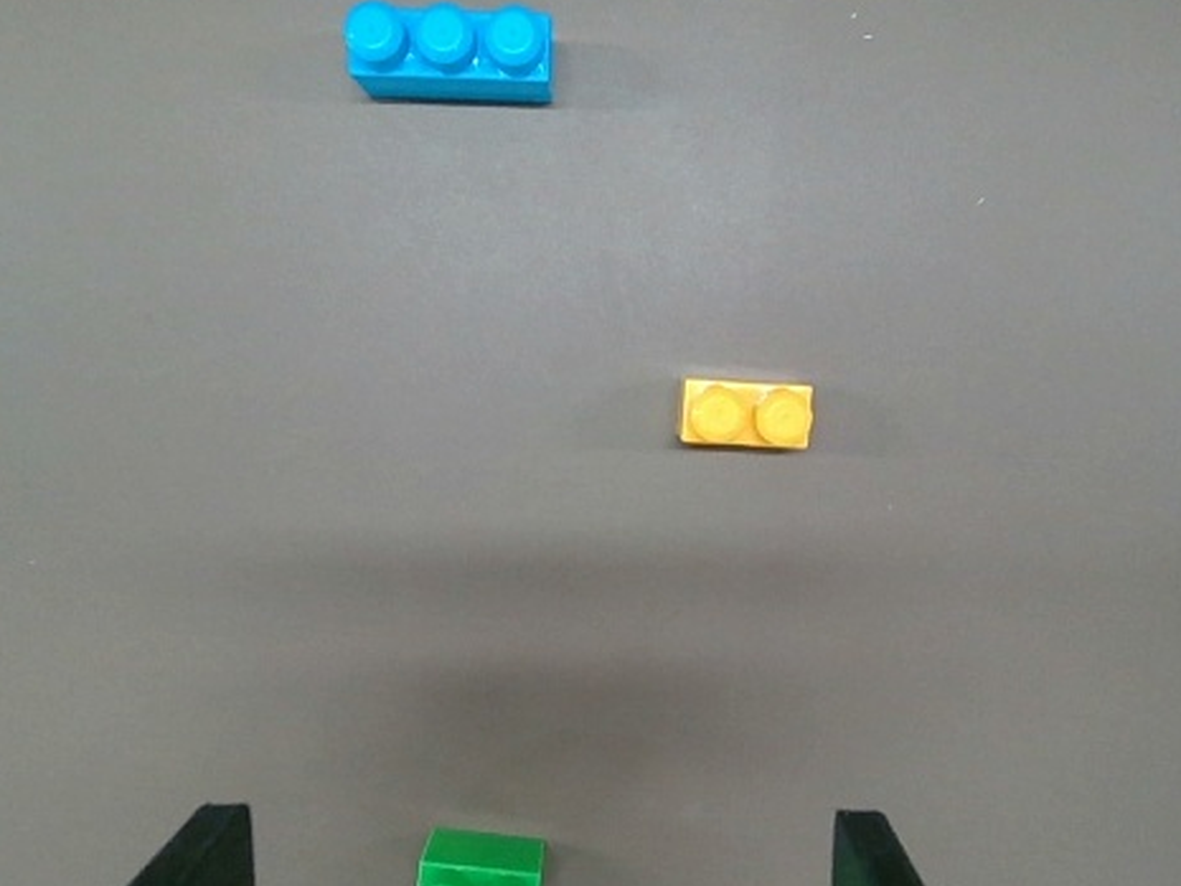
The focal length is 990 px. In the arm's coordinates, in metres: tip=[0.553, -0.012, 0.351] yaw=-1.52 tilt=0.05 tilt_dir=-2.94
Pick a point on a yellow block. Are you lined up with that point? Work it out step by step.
Yellow block: at (722, 412)
Going straight down, the gripper lands at: (586, 488)
Error right in the picture ≈ 0.067 m
Error up in the picture ≈ 0.042 m
Picture right, in the arm's axes = (cos(yaw), sin(yaw)) = (cos(-1.52), sin(-1.52)) = (0.051, -0.999)
Picture up, in the arm's axes = (-sin(yaw), cos(yaw)) = (0.999, 0.051)
Move = error right * picture right + error up * picture up = 0.067 * (0.051, -0.999) + 0.042 * (0.999, 0.051) = (0.045, -0.065) m
Goal = tip + move = (0.553, -0.012) + (0.045, -0.065) = (0.598, -0.077) m
Distance to move = sqrt(0.045^2 + (-0.065)^2) = 0.079 m
Lined up (within 0.02 m)? 0.079 >= 0.02, so no
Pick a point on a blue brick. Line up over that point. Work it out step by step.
Blue brick: at (440, 54)
Going straight down, the gripper lands at: (586, 488)
Error right in the picture ≈ -0.062 m
Error up in the picture ≈ 0.208 m
Picture right, in the arm's axes = (cos(yaw), sin(yaw)) = (cos(-1.52), sin(-1.52)) = (0.051, -0.999)
Picture up, in the arm's axes = (-sin(yaw), cos(yaw)) = (0.999, 0.051)
Move = error right * picture right + error up * picture up = -0.062 * (0.051, -0.999) + 0.208 * (0.999, 0.051) = (0.205, 0.073) m
Goal = tip + move = (0.553, -0.012) + (0.205, 0.073) = (0.758, 0.061) m
Distance to move = sqrt(0.205^2 + 0.073^2) = 0.218 m
Lined up already (within 0.02 m)? 0.218 >= 0.02, so no
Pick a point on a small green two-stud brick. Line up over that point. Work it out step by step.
Small green two-stud brick: at (476, 874)
Going straight down, the gripper lands at: (586, 488)
Error right in the picture ≈ -0.059 m
Error up in the picture ≈ -0.192 m
Picture right, in the arm's axes = (cos(yaw), sin(yaw)) = (cos(-1.52), sin(-1.52)) = (0.051, -0.999)
Picture up, in the arm's axes = (-sin(yaw), cos(yaw)) = (0.999, 0.051)
Move = error right * picture right + error up * picture up = -0.059 * (0.051, -0.999) + (-0.192) * (0.999, 0.051) = (-0.195, 0.049) m
Goal = tip + move = (0.553, -0.012) + (-0.195, 0.049) = (0.358, 0.037) m
Distance to move = sqrt((-0.195)^2 + 0.049^2) = 0.201 m
Lined up already (within 0.02 m)? 0.201 >= 0.02, so no
